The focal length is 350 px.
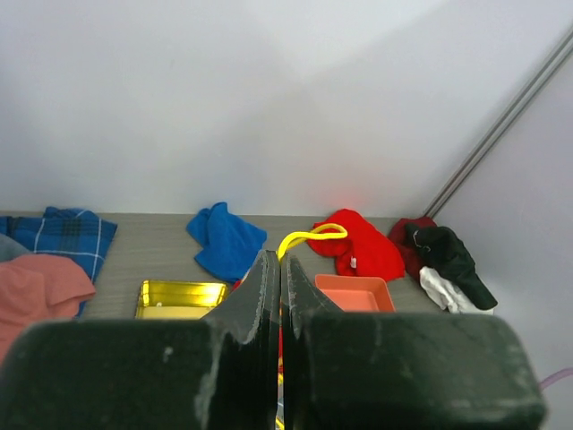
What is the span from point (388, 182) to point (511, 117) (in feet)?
1.10

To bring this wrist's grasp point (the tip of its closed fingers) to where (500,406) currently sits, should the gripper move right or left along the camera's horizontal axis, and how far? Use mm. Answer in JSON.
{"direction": "right", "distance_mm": 21}

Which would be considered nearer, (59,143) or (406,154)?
(59,143)

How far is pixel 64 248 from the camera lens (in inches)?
26.51

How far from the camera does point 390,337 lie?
0.03 metres

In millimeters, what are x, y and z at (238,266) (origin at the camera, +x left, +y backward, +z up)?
(110, -792, -112)

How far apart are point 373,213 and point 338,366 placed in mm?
1078

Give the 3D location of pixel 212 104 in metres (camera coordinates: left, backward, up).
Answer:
(0.146, -0.686, 0.220)

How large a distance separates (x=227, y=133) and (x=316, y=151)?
21.9 centimetres

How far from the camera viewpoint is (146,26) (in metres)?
0.56

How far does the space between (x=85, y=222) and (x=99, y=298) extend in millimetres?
166

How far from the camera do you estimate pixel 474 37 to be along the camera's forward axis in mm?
714

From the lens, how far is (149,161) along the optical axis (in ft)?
2.45

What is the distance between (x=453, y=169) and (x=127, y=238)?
2.922 ft

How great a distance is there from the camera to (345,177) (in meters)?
0.93

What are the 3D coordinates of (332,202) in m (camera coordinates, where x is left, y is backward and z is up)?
(-0.127, -0.990, 0.042)

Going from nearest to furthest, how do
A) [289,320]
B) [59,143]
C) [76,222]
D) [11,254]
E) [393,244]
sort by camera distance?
[289,320] < [11,254] < [59,143] < [76,222] < [393,244]

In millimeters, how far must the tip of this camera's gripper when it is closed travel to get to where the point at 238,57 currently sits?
577

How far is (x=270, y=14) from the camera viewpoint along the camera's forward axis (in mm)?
593

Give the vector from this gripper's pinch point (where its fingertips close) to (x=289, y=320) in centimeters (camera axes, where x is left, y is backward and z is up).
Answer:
(-0.4, 7.3, -0.4)

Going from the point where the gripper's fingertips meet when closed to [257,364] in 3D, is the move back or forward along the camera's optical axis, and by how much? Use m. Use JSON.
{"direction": "back", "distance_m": 0.101}

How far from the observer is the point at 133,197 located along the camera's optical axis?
2.651ft

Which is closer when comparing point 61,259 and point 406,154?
point 61,259

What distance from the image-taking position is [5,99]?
1.928 ft

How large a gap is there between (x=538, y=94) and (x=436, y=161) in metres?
0.27

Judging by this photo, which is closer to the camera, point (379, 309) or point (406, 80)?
point (406, 80)

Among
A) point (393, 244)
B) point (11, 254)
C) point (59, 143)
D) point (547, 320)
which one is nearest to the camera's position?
point (11, 254)
